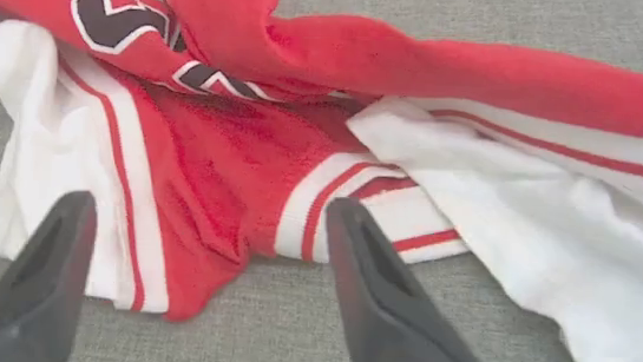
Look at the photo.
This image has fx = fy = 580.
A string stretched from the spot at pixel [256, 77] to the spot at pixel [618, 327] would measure 0.13 meters.
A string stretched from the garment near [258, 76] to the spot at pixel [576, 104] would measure 0.10 meters.
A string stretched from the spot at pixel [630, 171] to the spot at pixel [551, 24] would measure 0.09 meters.
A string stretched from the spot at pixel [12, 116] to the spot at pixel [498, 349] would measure 0.20 meters.
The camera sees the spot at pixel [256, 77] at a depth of 0.21 meters.
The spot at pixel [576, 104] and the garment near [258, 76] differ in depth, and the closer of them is the spot at pixel [576, 104].
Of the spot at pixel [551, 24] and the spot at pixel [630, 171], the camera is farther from the spot at pixel [551, 24].
